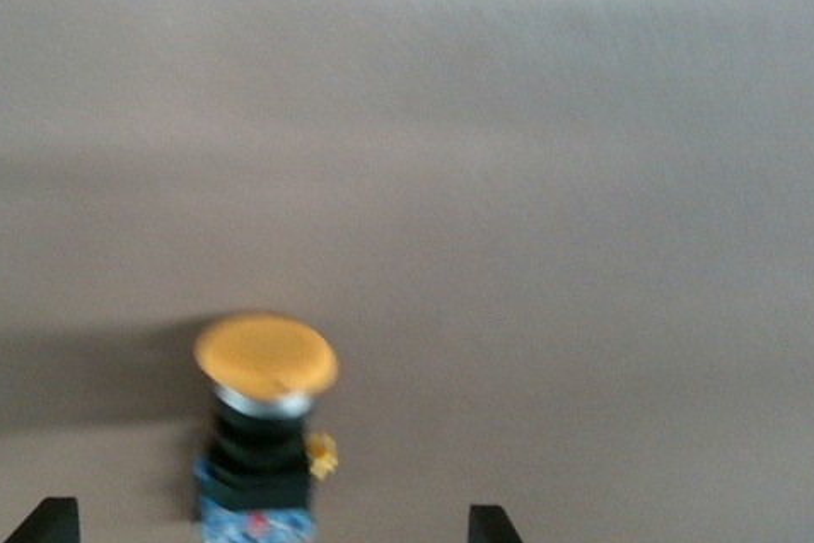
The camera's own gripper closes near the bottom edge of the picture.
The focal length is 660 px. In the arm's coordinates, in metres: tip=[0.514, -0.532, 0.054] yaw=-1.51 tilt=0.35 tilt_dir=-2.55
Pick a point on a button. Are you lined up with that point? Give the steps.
Button: at (263, 431)
Going straight down, the gripper lands at: (260, 462)
Error right in the image: about 0.002 m
Error up in the image: about 0.011 m
Image right, in the arm's axes = (cos(yaw), sin(yaw)) = (cos(-1.51), sin(-1.51)) = (0.061, -0.998)
Image up, in the arm's axes = (-sin(yaw), cos(yaw)) = (0.998, 0.061)
Move = error right * image right + error up * image up = 0.002 * (0.061, -0.998) + 0.011 * (0.998, 0.061) = (0.011, -0.001) m
Target = tip + move = (0.514, -0.532) + (0.011, -0.001) = (0.525, -0.533) m
Length of the move = sqrt(0.011^2 + (-0.001)^2) = 0.011 m
Lined up (within 0.02 m)? 0.011 < 0.02, so yes
